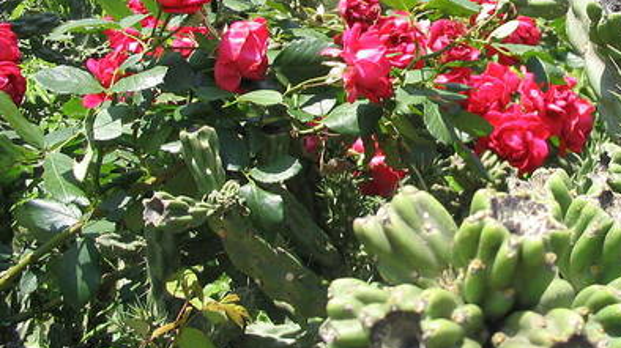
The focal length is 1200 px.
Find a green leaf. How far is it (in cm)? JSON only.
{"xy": [79, 273], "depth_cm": 72.3}
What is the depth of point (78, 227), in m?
0.729
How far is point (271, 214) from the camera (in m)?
0.699
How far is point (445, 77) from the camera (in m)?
0.803
